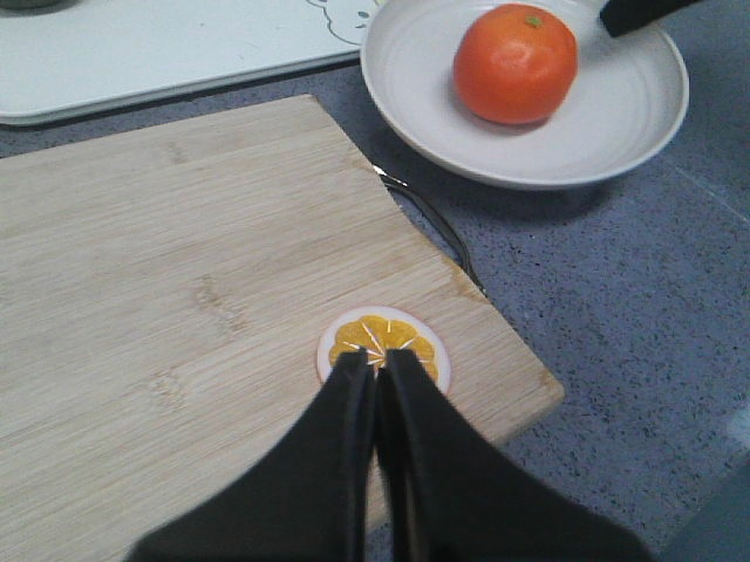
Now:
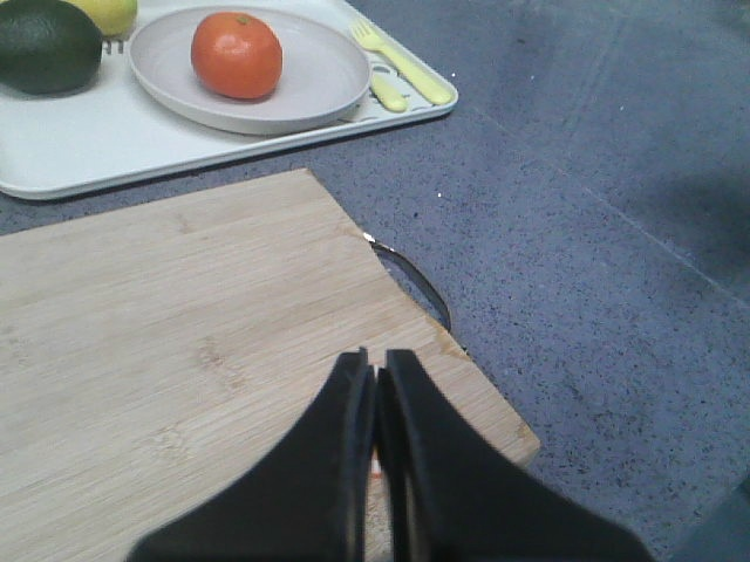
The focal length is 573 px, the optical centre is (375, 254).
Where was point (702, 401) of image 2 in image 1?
[734, 346]
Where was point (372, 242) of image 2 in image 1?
[382, 176]
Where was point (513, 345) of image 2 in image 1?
[534, 287]
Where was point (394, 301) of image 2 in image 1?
[406, 239]
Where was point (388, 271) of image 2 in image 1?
[400, 207]
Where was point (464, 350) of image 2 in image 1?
[482, 292]
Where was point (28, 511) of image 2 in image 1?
[11, 461]
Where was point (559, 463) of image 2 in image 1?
[582, 411]
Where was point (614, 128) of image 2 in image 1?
hidden
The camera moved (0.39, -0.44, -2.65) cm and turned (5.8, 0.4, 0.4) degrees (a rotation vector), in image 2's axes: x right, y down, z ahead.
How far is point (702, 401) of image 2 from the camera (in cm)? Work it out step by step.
Same point in image 1: (734, 346)
Lens distortion: small
Without the rotation = (734, 346) rotated by (-5.8, -0.4, -0.4) degrees = (737, 404)
Parallax in x = 737 - 702 = 35 px
Pixels from centre = 737 - 375 = 362 px
Depth = (focal length * move right - pixels from centre * move ahead) / parallax = (573 * 0.39 - 362 * (-2.65)) / 35 = (223.47 - (-959.3)) / 35 = 1182.77 / 35 = 33.8 cm
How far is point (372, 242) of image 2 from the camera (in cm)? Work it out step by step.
Same point in image 1: (382, 176)
Lens distortion: small
Without the rotation = (382, 176) rotated by (-5.8, -0.4, -0.4) degrees = (378, 234)
Parallax in y = 234 - 242 = -8 px, too small to triangulate
Depth by eye ≈ 37.5 cm
